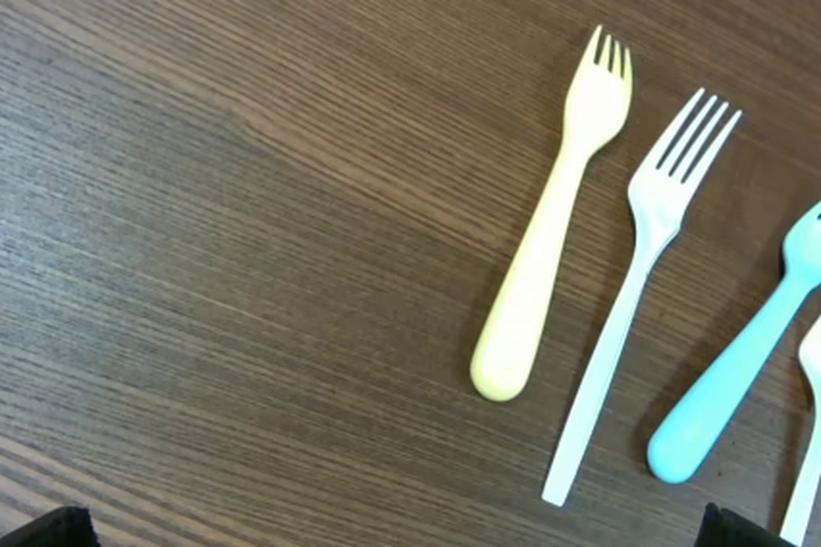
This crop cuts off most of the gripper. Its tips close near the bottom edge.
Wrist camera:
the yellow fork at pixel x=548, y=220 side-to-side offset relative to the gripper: 5.7 cm right
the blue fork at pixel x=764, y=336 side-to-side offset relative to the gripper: 14.9 cm right
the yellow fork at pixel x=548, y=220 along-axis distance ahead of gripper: 16.0 cm
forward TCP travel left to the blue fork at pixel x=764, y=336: 15.4 cm
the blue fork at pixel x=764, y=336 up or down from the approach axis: down
